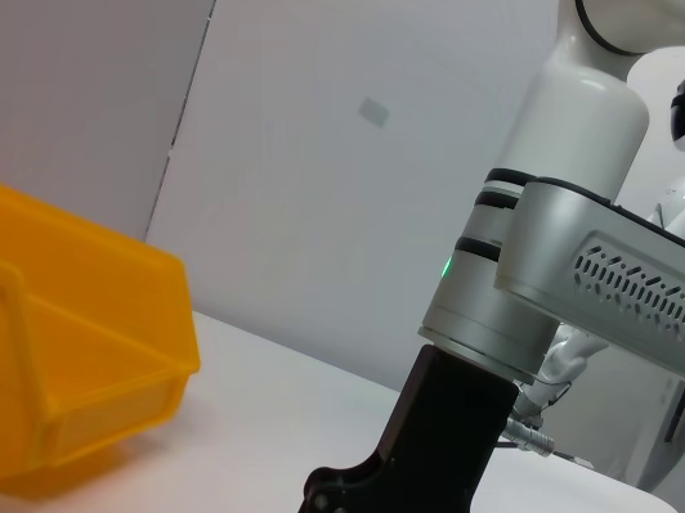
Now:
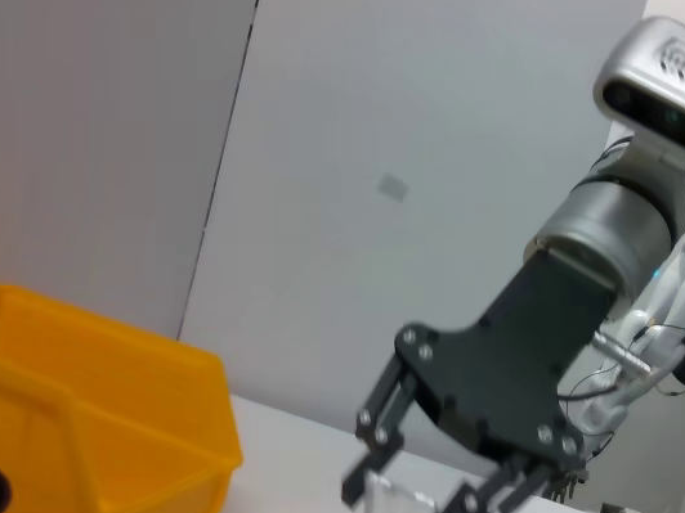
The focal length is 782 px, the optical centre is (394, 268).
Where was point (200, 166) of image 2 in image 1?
[173, 72]
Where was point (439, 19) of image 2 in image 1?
out of view
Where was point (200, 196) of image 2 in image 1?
[172, 104]
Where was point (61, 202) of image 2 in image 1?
[23, 91]
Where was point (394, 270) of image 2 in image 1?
[368, 197]
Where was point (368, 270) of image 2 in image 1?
[342, 195]
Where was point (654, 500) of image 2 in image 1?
[605, 453]
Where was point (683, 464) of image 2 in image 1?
[635, 420]
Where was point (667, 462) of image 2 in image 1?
[620, 417]
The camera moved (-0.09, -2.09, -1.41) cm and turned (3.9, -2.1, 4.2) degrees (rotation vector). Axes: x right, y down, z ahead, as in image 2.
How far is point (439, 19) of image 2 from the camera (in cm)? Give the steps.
Match in image 1: out of view, so can't triangulate
Estimated depth ≈ 82.5 cm
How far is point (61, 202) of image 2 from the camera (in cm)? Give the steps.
Match in image 1: (23, 91)
Lens distortion: small
With the camera's turn undone = (23, 91) rotated by (-3.9, 2.1, -4.2) degrees = (52, 174)
Parallax in y = 174 − 202 = -28 px
Pixels from centre = 174 − 268 = -94 px
Depth = (focal length × move down − pixels from centre × move ahead) / parallax = (782 × (-2.09) − (-94) × (-1.41)) / (-28) = (-1634.38 − 132.54) / (-28) = -1766.92 / (-28) = 63.1 cm
